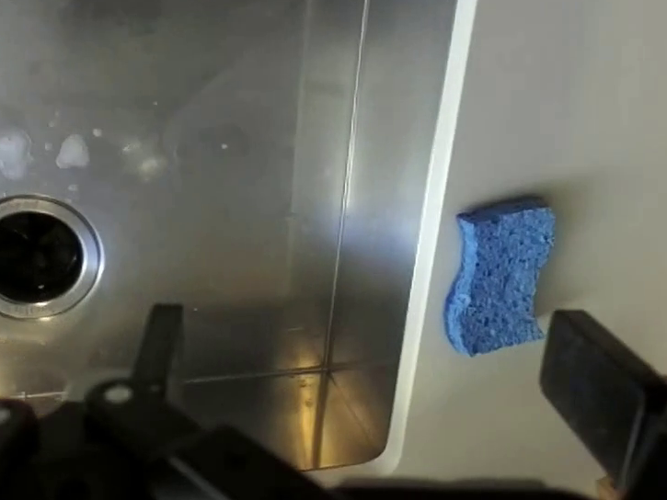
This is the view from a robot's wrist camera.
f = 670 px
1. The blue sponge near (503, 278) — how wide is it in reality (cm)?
5.8
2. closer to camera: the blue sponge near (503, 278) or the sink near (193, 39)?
blue sponge
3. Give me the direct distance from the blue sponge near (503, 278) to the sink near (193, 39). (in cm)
29.8
